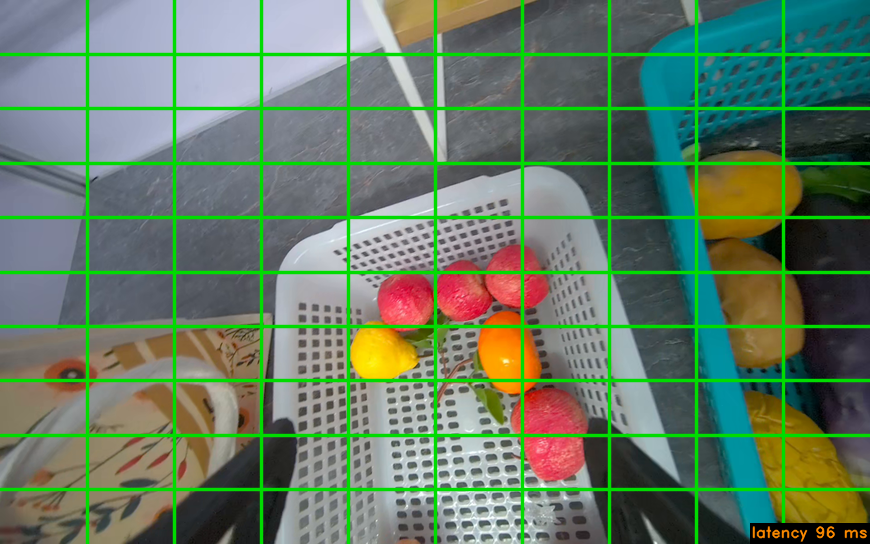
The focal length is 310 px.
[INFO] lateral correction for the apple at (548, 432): right
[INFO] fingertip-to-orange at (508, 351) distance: 15.7 cm
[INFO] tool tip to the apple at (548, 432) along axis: 8.1 cm
